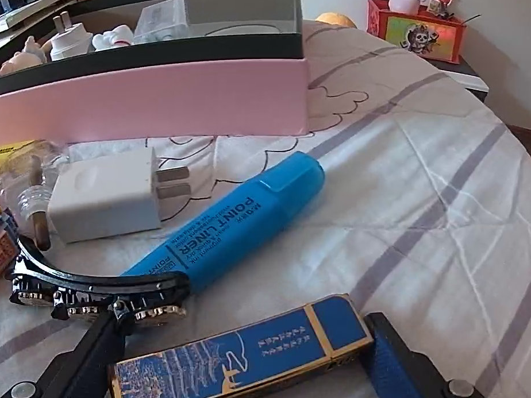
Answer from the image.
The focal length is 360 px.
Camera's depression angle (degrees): 44
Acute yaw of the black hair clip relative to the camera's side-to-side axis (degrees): 10
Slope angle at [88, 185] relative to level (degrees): 2
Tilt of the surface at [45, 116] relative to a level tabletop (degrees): 89
